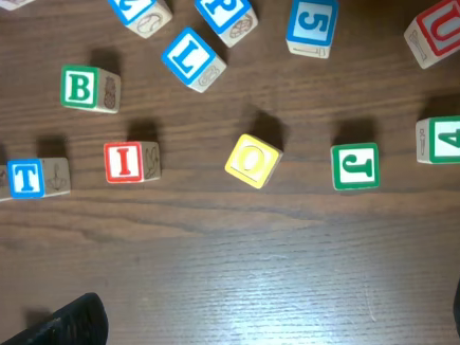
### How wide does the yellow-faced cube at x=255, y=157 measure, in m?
0.030 meters

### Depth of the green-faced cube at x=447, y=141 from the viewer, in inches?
8.7 inches

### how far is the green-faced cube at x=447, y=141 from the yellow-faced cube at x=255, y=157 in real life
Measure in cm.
12.7 centimeters

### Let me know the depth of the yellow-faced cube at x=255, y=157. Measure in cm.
23.9 centimeters

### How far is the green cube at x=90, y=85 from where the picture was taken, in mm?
250 millimeters

